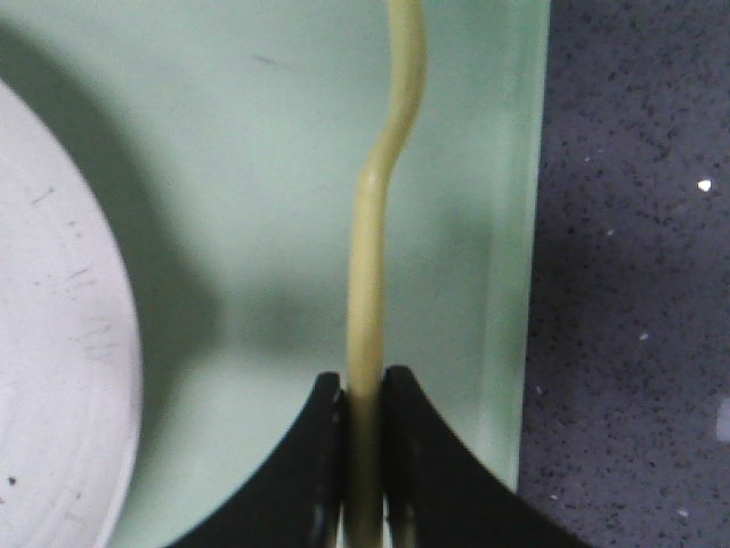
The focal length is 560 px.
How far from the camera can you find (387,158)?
12.0cm

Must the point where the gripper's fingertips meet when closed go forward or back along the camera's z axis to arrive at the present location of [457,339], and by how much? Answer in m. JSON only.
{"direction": "forward", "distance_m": 0.065}

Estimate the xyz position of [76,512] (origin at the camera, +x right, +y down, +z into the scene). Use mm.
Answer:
(-78, 69, 156)

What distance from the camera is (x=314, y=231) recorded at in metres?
0.175

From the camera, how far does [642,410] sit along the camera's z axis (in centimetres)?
19.2

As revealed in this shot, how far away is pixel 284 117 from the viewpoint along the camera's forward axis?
0.568 feet

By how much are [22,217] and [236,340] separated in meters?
0.070

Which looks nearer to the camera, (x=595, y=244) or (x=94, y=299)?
(x=94, y=299)

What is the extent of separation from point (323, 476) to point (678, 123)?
0.577 ft

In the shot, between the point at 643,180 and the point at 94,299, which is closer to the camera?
the point at 94,299

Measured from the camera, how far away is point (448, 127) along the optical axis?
0.179m

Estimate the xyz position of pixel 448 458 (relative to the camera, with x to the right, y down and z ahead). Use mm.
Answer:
(12, 28, 80)

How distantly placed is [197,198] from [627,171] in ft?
0.459

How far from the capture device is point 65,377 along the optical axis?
0.536 feet

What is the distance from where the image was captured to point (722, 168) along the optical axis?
19.2 centimetres

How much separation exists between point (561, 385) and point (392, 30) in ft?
0.415

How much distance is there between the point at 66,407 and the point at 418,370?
105mm

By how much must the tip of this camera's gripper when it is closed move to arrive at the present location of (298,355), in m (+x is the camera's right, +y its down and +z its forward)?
(-0.023, -0.002, 0.060)

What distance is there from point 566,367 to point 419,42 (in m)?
0.115

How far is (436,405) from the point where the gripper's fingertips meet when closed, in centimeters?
7.0

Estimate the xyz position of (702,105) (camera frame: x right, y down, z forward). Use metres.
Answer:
(0.115, -0.052, 0.191)

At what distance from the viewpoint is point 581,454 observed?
7.48 inches

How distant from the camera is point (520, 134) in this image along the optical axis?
0.573 feet

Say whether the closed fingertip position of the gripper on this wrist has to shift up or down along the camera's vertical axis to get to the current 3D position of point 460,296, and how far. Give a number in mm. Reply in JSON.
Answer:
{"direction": "up", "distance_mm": 20}
